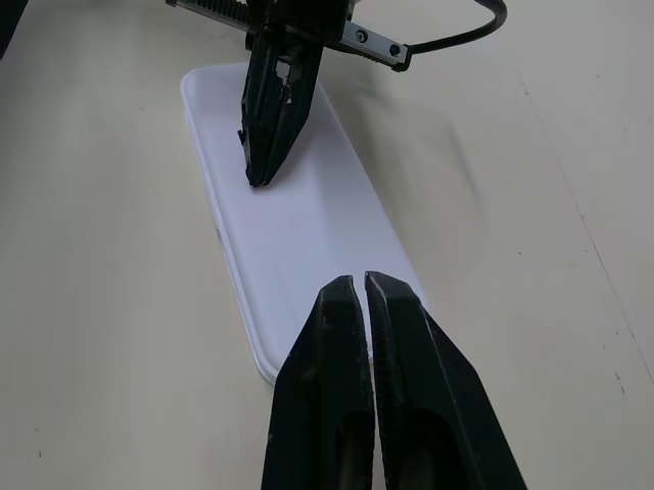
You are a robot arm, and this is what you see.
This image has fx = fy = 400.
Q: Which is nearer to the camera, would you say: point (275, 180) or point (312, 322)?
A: point (312, 322)
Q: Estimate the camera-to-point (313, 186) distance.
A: approx. 9.2 inches
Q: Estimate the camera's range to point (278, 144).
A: approx. 8.3 inches
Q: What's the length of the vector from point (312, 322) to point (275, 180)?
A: approx. 6.6 inches
